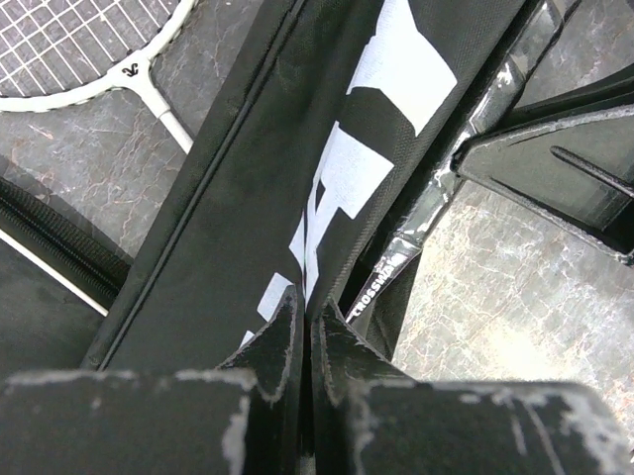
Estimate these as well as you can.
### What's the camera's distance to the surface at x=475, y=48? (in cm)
11.0

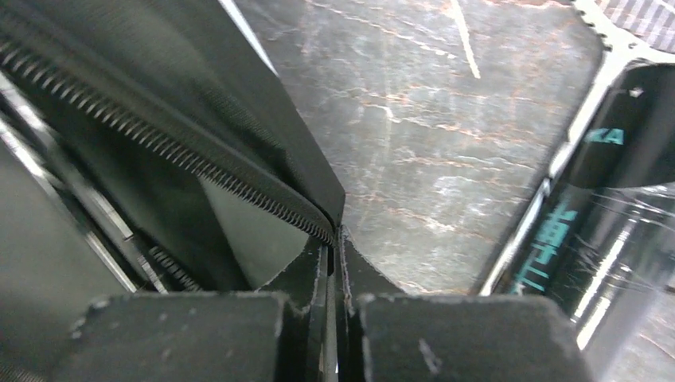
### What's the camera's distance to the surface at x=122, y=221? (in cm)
19.1

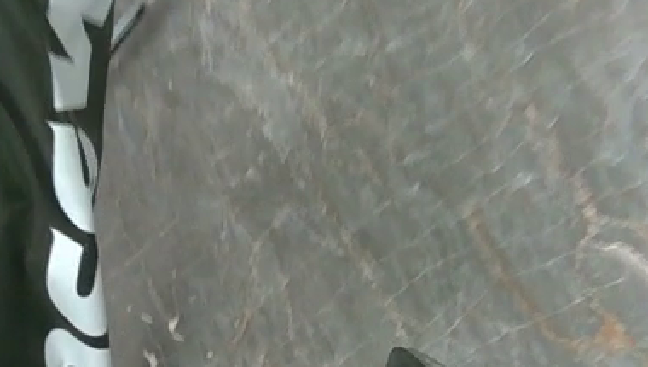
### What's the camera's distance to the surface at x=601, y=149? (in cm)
29.2

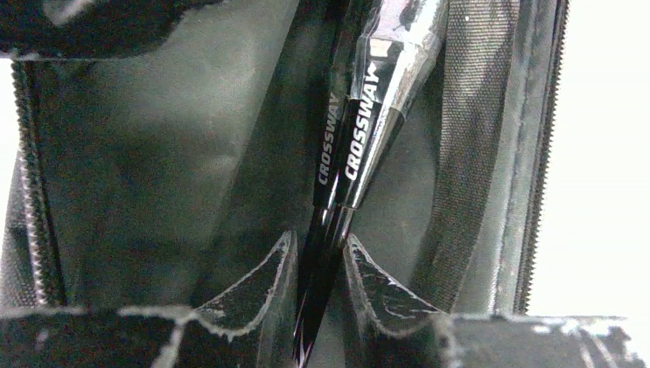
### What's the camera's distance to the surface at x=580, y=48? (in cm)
14.4

